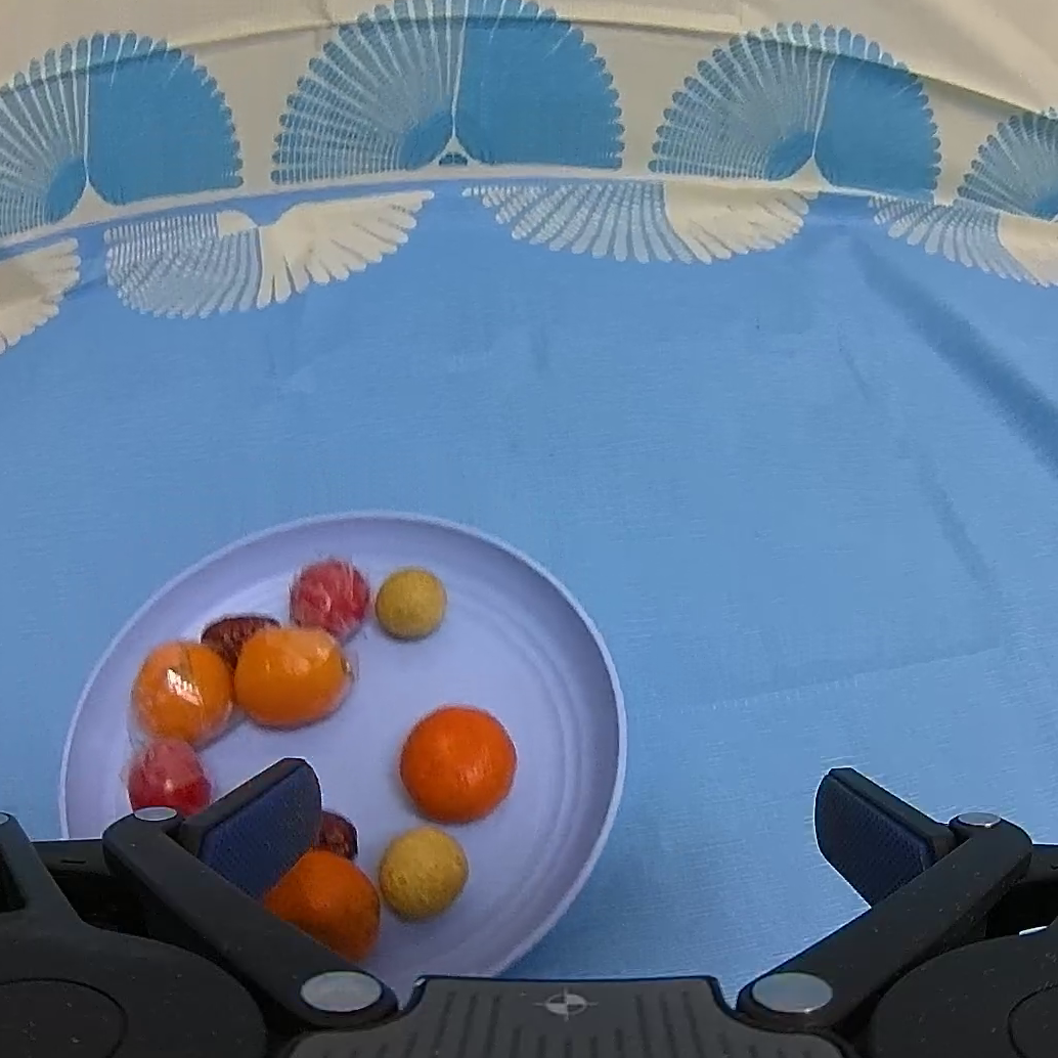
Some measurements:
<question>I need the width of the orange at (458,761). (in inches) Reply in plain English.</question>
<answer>Edge to edge, the orange at (458,761) spans 1.5 inches.</answer>
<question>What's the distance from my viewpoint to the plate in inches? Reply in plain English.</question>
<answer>From the viewpoint of this photo, the plate is 11.2 inches away.</answer>
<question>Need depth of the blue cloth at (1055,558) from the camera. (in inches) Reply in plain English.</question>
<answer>The blue cloth at (1055,558) is at a depth of 12.5 inches.</answer>
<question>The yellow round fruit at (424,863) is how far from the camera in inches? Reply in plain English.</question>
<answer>Relative to the camera, the yellow round fruit at (424,863) sits at a depth of 8.4 inches.</answer>
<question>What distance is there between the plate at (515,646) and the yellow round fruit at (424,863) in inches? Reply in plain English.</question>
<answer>distance from the plate at (515,646) to the yellow round fruit at (424,863) is roughly 3.8 inches</answer>
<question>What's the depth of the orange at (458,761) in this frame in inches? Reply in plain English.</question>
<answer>The camera sees the orange at (458,761) at a depth of 9.1 inches.</answer>
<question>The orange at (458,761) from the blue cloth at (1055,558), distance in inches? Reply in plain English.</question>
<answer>The real-world distance between the orange at (458,761) and the blue cloth at (1055,558) is approximately 11.5 inches.</answer>
